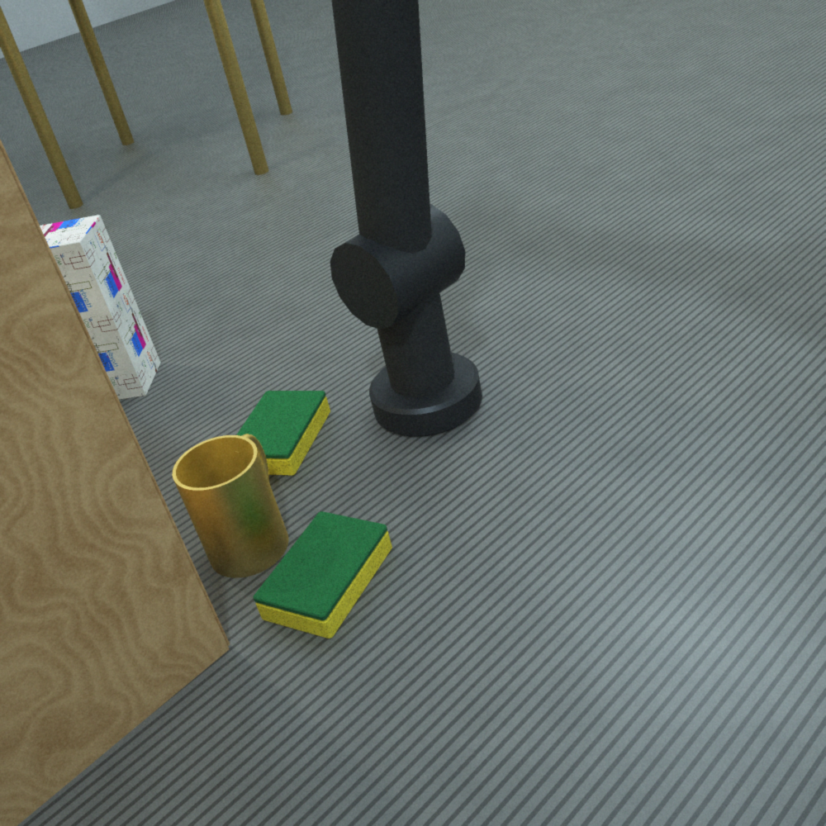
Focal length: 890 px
Prompt: I'd like the distance from the camera to point (x=127, y=376).
1) 107.4 cm 2) 71.4 cm
Response: 1

Prompt: Camera distance of the sponge seen at (x=324, y=574)?
1) 20.0 cm 2) 73.6 cm 3) 38.4 cm 4) 10.4 cm
Response: 2

Prompt: Farther one, the mug seen at (x=233, y=506) or point (x=88, y=377)?
1) the mug seen at (x=233, y=506) 2) point (x=88, y=377)
Response: 1

